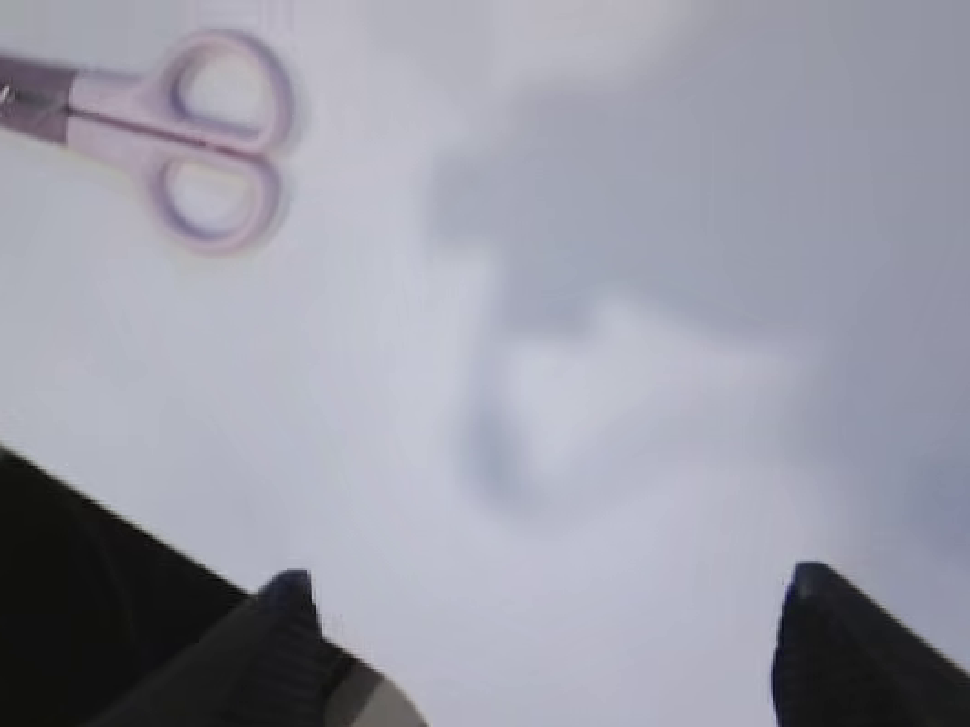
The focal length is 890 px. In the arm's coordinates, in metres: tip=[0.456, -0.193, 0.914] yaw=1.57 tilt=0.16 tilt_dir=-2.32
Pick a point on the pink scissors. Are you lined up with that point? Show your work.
Pink scissors: at (165, 117)
Spot straight below the gripper: (591, 360)
Error right in the image: about -0.110 m
Error up in the image: about 0.060 m
Image right, in the arm's axes = (cos(yaw), sin(yaw)) = (cos(1.57), sin(1.57)) = (0.001, 1.000)
Image up, in the arm's axes = (-sin(yaw), cos(yaw)) = (-1.000, 0.001)
Move = error right * image right + error up * image up = -0.110 * (0.001, 1.000) + 0.060 * (-1.000, 0.001) = (-0.060, -0.110) m
New position = tip + move = (0.456, -0.193) + (-0.060, -0.110) = (0.396, -0.303) m
Length of the move = sqrt((-0.060)^2 + (-0.110)^2) = 0.125 m
Lined up (within 0.02 m)? 0.125 >= 0.02, so no
